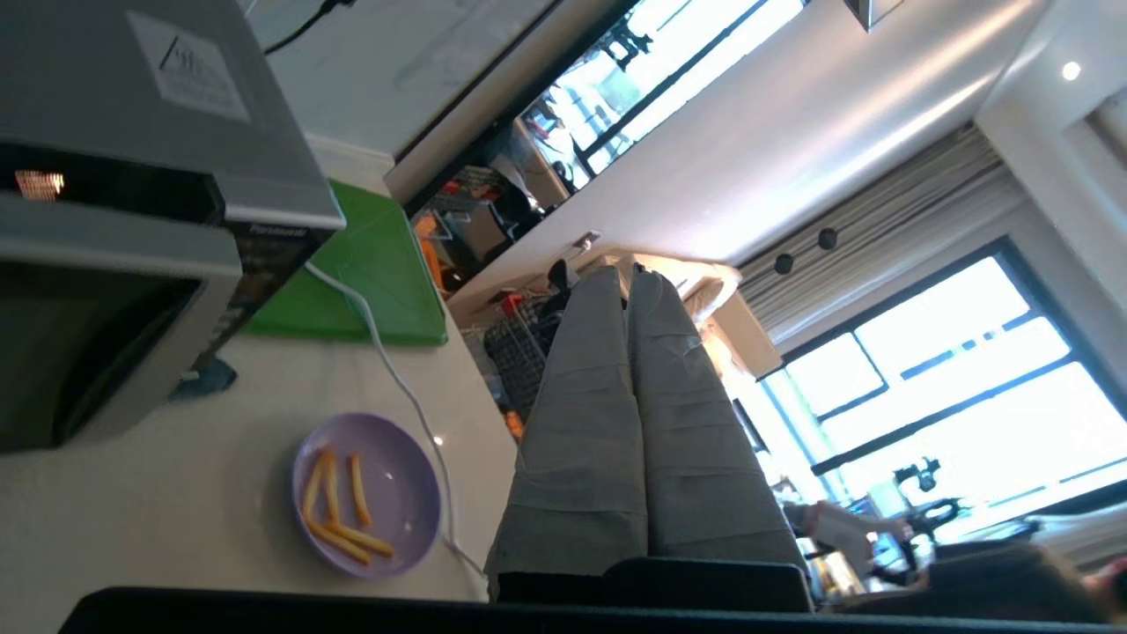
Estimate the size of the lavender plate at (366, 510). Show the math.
True size ~ 18.7 cm
Edge pixels: (366, 414), (366, 577)
Size in the image = 577 - 414 = 163 px
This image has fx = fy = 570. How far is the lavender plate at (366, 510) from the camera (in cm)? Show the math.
Depth = focal length * true size / size in the image = 570 * 18.7 / 163 = 65.4 cm
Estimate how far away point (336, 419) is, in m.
0.681
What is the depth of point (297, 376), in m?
0.701
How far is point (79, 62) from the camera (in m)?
0.363
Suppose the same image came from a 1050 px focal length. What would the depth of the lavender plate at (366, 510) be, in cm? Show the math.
Depth = focal length * true size / size in the image = 1050 * 18.7 / 163 = 120.5 cm
